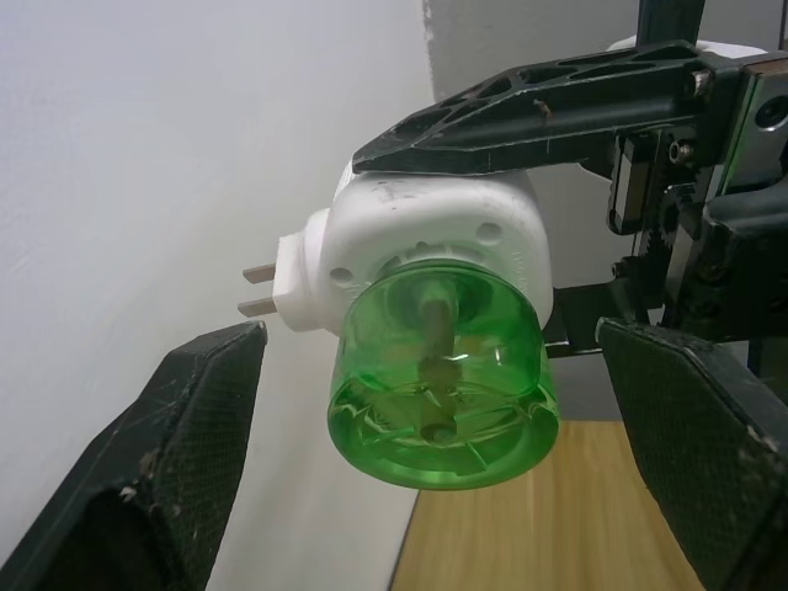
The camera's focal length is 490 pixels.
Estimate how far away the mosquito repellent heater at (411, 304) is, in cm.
9.9
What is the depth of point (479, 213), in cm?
9.2
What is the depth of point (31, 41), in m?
0.140
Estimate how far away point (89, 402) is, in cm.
14.7
